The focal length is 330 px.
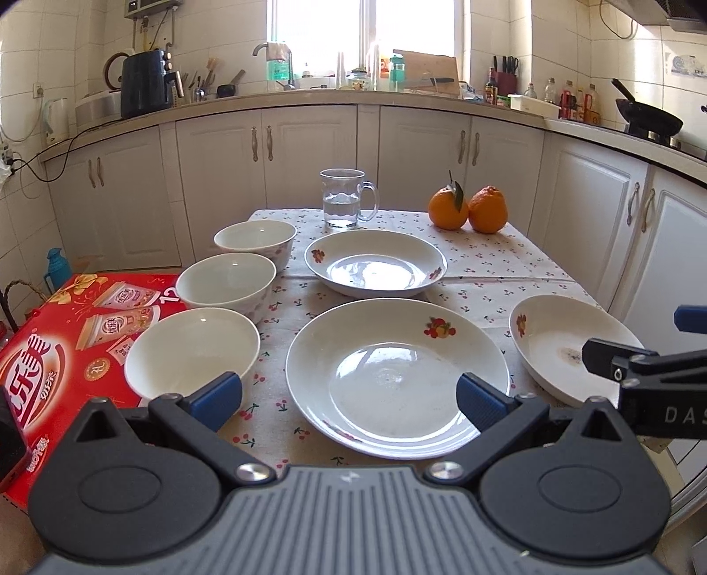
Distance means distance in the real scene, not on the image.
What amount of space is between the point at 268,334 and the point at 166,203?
127.0 cm

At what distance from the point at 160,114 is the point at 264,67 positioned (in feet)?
2.16

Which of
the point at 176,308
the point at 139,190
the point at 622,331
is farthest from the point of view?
the point at 139,190

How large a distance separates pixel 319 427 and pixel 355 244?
329 millimetres

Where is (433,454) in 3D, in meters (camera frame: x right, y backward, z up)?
(0.051, -0.182, -0.096)

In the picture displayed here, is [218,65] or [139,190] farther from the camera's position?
[218,65]

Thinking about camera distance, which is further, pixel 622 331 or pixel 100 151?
pixel 100 151

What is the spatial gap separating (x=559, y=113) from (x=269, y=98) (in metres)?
1.38

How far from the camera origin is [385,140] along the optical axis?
1.20 meters

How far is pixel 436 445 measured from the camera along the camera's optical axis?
20.3 cm

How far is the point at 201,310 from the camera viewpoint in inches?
10.66

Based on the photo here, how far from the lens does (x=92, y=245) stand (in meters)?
1.32

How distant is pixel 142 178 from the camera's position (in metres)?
1.18

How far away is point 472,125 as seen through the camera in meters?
1.16

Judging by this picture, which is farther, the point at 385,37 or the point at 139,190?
the point at 385,37

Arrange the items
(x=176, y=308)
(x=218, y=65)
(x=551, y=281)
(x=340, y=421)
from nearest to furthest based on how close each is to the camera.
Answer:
1. (x=340, y=421)
2. (x=176, y=308)
3. (x=551, y=281)
4. (x=218, y=65)

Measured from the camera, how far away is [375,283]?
41.5 cm

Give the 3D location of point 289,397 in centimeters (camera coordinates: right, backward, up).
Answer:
(-5.1, -26.2, -8.3)

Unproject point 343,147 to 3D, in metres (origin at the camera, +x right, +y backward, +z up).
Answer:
(-0.029, -1.205, 0.589)

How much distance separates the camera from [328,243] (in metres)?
0.47

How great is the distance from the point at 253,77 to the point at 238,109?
0.55 meters

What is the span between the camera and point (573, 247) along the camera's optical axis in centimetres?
108.6

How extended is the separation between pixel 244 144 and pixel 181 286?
1.07m
